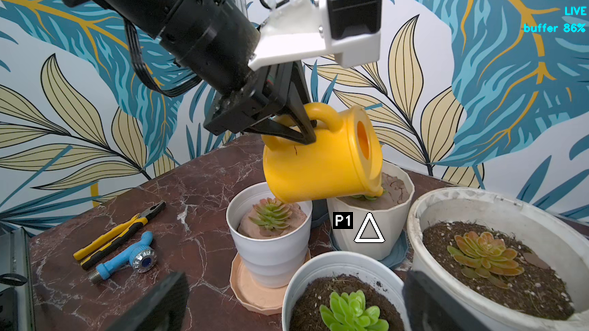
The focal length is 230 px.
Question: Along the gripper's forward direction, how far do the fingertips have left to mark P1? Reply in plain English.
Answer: Mark P1: 18.7cm.

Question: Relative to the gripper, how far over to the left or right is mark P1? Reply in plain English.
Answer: 10.5cm to the right to line up with mark P1.

